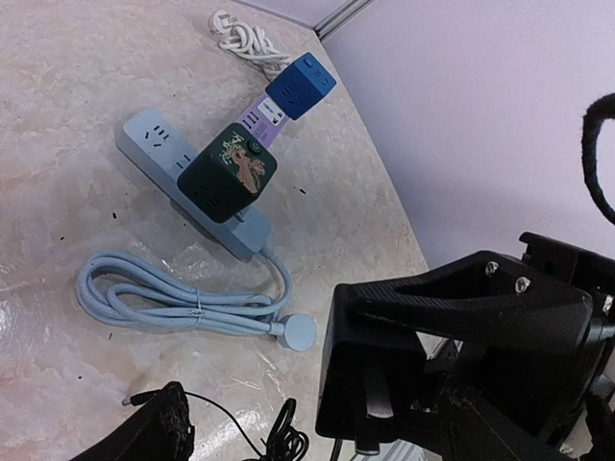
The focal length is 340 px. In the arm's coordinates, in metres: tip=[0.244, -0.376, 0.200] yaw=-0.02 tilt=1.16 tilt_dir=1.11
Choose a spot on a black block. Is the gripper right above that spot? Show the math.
Black block: pixel (380, 370)
Where the gripper would land: (312, 398)
Error right in the picture ≈ 0.004 m
Error up in the picture ≈ 0.007 m
Picture right, in the arm's axes = (cos(yaw), sin(yaw)) = (cos(-0.02), sin(-0.02)) = (1.000, -0.020)
Picture up, in the arm's axes = (-sin(yaw), cos(yaw)) = (0.020, 1.000)
Move = error right · picture right + error up · picture up = 0.004 · (1.000, -0.020) + 0.007 · (0.020, 1.000) = (0.004, 0.007) m
New position = tip + move = (0.244, -0.376) + (0.004, 0.007) = (0.248, -0.369) m
Distance to move = √(0.004² + 0.007²) = 0.008 m
Lined up (within 0.02 m)? 0.008 < 0.02, so yes
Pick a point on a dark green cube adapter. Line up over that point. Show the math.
Dark green cube adapter: pixel (227, 173)
Where the gripper would land: (312, 398)
Error right in the picture ≈ 0.017 m, ignoring height (the point only appears left of the landing spot because of the viewpoint)
Error up in the picture ≈ 0.159 m
Picture right, in the arm's axes = (cos(yaw), sin(yaw)) = (cos(-0.02), sin(-0.02)) = (1.000, -0.020)
Picture up, in the arm's axes = (-sin(yaw), cos(yaw)) = (0.020, 1.000)
Move = error right · picture right + error up · picture up = 0.017 · (1.000, -0.020) + 0.159 · (0.020, 1.000) = (0.020, 0.159) m
New position = tip + move = (0.244, -0.376) + (0.020, 0.159) = (0.264, -0.217) m
Distance to move = √(0.020² + 0.159²) = 0.160 m
Lined up before the move (within 0.02 m)? 0.160 ≥ 0.02, so no
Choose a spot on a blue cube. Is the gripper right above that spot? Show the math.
Blue cube: pixel (300, 84)
Where the gripper would land: (312, 398)
Error right in the picture ≈ 0.094 m, ignoring height (the point only appears left of the landing spot because of the viewpoint)
Error up in the picture ≈ 0.347 m
Picture right, in the arm's axes = (cos(yaw), sin(yaw)) = (cos(-0.02), sin(-0.02)) = (1.000, -0.020)
Picture up, in the arm's axes = (-sin(yaw), cos(yaw)) = (0.020, 1.000)
Move = error right · picture right + error up · picture up = 0.094 · (1.000, -0.020) + 0.347 · (0.020, 1.000) = (0.101, 0.345) m
New position = tip + move = (0.244, -0.376) + (0.101, 0.345) = (0.345, -0.031) m
Distance to move = √(0.101² + 0.345²) = 0.359 m
Lined up (within 0.02 m)? 0.359 ≥ 0.02, so no
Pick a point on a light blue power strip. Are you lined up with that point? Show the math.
Light blue power strip: pixel (154, 154)
Where the gripper would land: (312, 398)
Error right in the picture ≈ -0.031 m
Error up in the picture ≈ 0.192 m
Picture right, in the arm's axes = (cos(yaw), sin(yaw)) = (cos(-0.02), sin(-0.02)) = (1.000, -0.020)
Picture up, in the arm's axes = (-sin(yaw), cos(yaw)) = (0.020, 1.000)
Move = error right · picture right + error up · picture up = -0.031 · (1.000, -0.020) + 0.192 · (0.020, 1.000) = (-0.027, 0.193) m
New position = tip + move = (0.244, -0.376) + (-0.027, 0.193) = (0.217, -0.183) m
Distance to move = √((-0.027)² + 0.193²) = 0.195 m
Lined up (within 0.02 m)? 0.195 ≥ 0.02, so no
